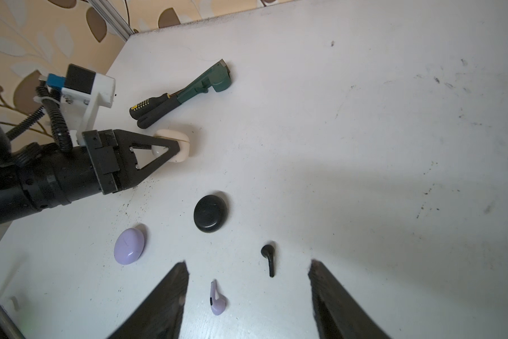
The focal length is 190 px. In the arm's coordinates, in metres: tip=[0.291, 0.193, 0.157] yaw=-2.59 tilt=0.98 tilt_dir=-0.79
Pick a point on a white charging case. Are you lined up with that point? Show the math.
White charging case: pixel (183, 152)
Spot straight below the gripper: (287, 270)
Gap right in the picture ≈ -0.136 m
Gap up in the picture ≈ 0.149 m
Picture right, in the arm's axes = (cos(yaw), sin(yaw)) = (cos(-2.59), sin(-2.59)) = (-0.852, -0.524)
Picture up, in the arm's axes = (-sin(yaw), cos(yaw)) = (0.524, -0.852)
Move = gap right × picture right + gap up × picture up = -0.136 × (-0.852, -0.524) + 0.149 × (0.524, -0.852) = (0.194, -0.056) m
Target = tip + move = (0.291, 0.193) + (0.194, -0.056) = (0.485, 0.137) m
Length of the move = √(0.194² + (-0.056)²) = 0.202 m
Lined up (within 0.02 m)? 0.202 ≥ 0.02, so no
